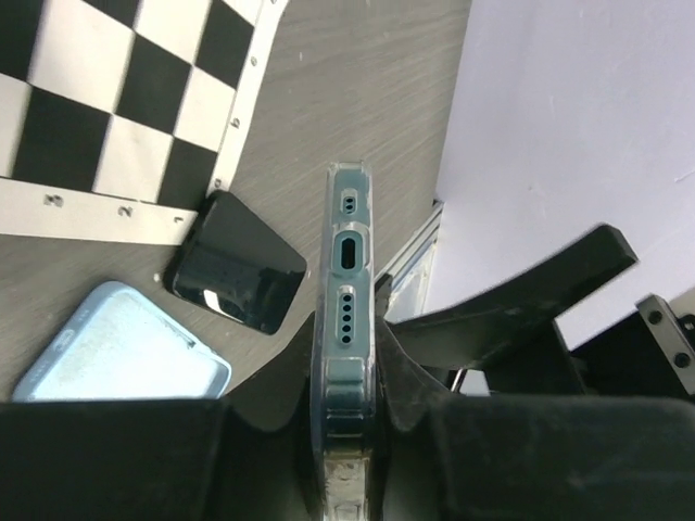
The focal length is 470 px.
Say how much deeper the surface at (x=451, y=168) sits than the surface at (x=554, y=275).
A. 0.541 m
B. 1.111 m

A.

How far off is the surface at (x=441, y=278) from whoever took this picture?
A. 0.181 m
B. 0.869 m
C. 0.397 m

B.

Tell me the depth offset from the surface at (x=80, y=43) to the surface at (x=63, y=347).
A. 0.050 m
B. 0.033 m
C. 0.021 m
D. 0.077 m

B.

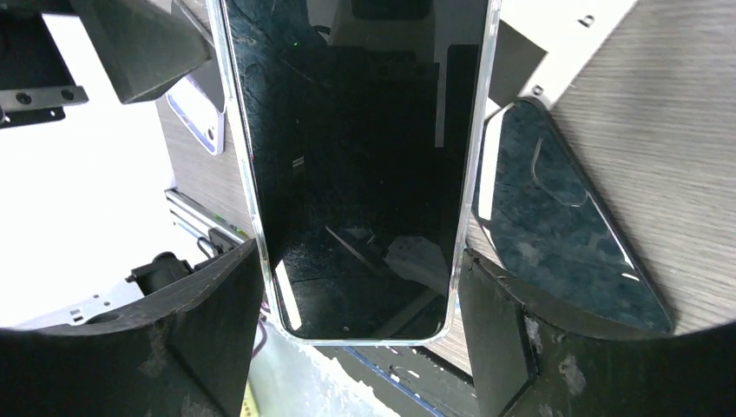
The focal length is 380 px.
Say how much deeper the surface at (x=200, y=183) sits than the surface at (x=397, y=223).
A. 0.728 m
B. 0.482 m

B.

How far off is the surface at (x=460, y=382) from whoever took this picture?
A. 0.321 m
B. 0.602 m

A.

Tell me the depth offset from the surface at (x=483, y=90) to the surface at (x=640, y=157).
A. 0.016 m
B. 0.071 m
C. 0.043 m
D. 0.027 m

B.

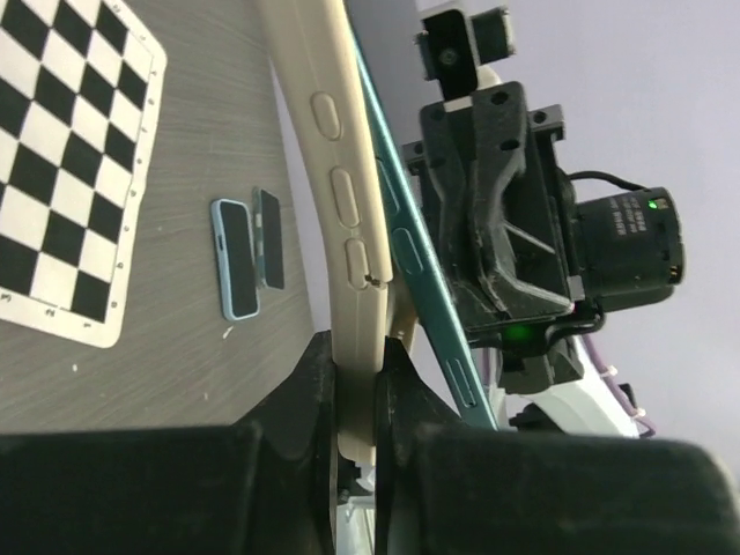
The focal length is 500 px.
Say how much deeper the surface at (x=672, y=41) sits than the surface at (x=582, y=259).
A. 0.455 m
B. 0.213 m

A.

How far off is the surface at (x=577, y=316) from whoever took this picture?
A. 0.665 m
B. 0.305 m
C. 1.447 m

B.

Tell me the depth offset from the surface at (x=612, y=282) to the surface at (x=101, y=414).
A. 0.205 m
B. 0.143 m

B.

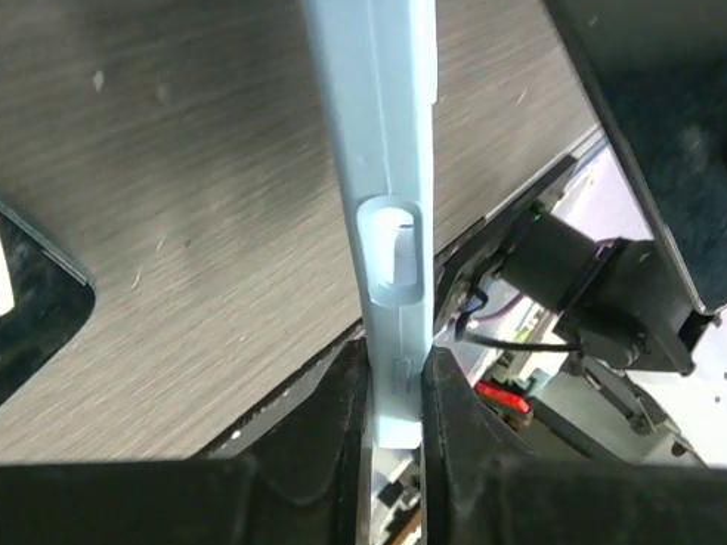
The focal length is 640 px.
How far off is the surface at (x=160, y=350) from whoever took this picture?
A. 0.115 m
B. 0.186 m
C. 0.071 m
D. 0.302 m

B.

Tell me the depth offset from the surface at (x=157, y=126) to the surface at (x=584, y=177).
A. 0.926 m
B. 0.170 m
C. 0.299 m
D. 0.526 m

D.

